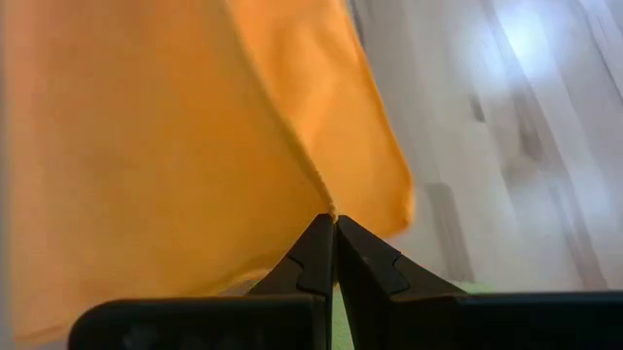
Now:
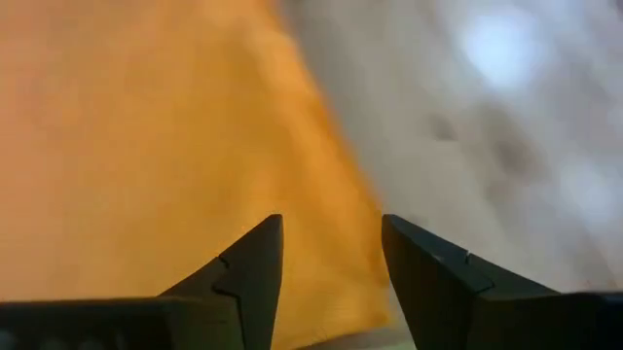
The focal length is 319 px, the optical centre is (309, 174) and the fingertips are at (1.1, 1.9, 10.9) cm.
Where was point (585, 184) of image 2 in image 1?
[587, 179]
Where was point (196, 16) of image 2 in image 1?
out of view
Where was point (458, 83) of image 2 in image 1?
[492, 67]
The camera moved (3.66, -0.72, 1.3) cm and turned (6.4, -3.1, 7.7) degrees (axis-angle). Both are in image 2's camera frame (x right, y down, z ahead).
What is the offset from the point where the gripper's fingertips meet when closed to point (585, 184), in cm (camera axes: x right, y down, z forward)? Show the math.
Match in image 1: (587, 179)
Lens distortion: small
Without the rotation = (587, 179) rotated by (-6.4, 3.1, -7.7) degrees = (620, 175)
Shift in x = 620 − 585 = 35 px
Pixels from centre = 620 − 309 = 311 px
Depth = (focal length × move right − pixels from centre × move ahead) / shift = (319 × 3.66 − 311 × 1.3) / 35 = (1167.54 − 404.3) / 35 = 763.24 / 35 = 21.8 cm
Right of the camera ≈ 19.2 cm
Down from the camera ≈ 0.7 cm
Offset = (right, down, depth) − fingertips = (19.2, 0.7, 21.8) − (1.1, 1.9, 10.9) = (18.1, -1.2, 10.9) cm
Is that point where the fingertips would close? no
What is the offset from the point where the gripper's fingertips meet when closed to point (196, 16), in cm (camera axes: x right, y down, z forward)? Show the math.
Match in image 1: out of view, so can't triangulate
Depth by eye ≈ 23.5 cm
Right of the camera ≈ -8.4 cm
Down from the camera ≈ -11.8 cm
Offset = (right, down, depth) − fingertips = (-8.4, -11.8, 23.5) − (1.1, 1.9, 10.9) = (-9.5, -13.7, 12.6) cm
Is that point where the fingertips would close? no
